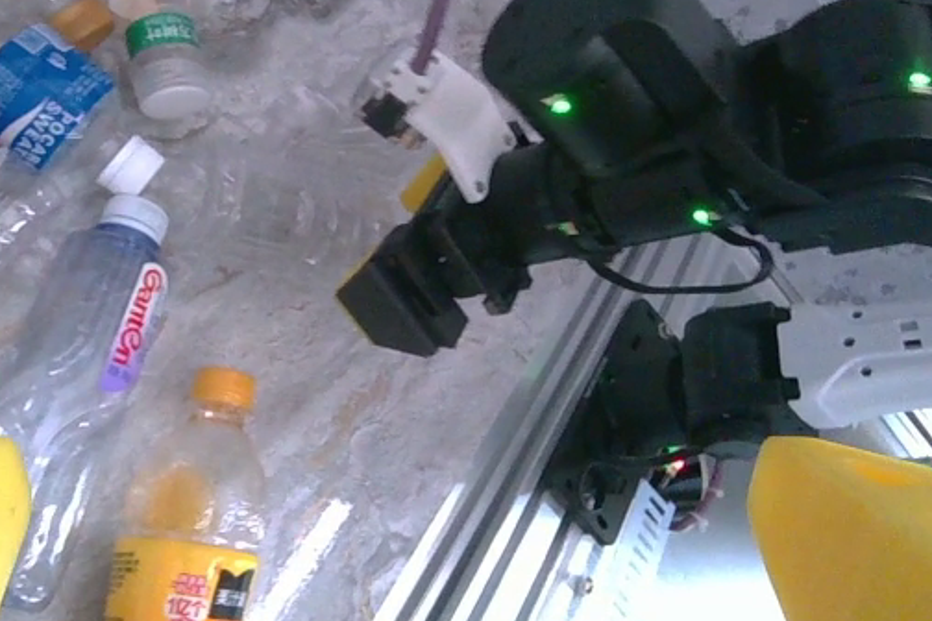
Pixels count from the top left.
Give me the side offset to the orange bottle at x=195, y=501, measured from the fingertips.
Left by 8 centimetres.

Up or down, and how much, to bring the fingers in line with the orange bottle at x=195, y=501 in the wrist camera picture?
Down by 18 centimetres.

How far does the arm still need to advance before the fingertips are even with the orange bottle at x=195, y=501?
Approximately 16 centimetres.

